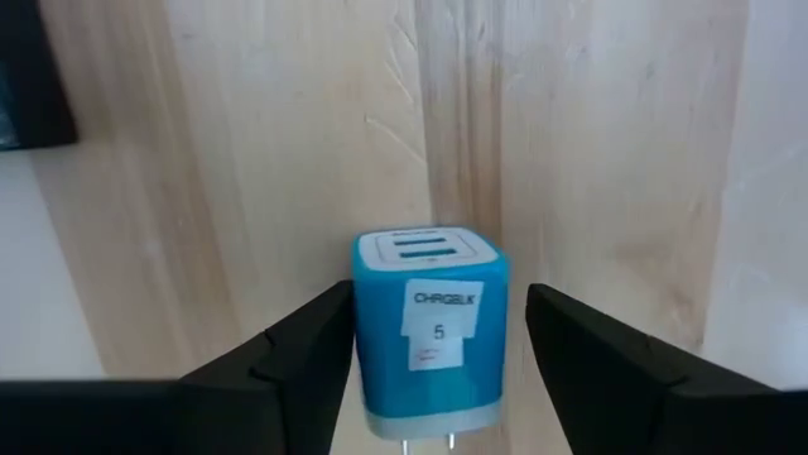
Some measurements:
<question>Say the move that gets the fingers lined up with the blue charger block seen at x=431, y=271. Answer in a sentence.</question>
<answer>Pointing the fingers straight at the blue charger block seen at x=431, y=271 calls for a shift of 0.005 m to the left and 0.020 m up.</answer>
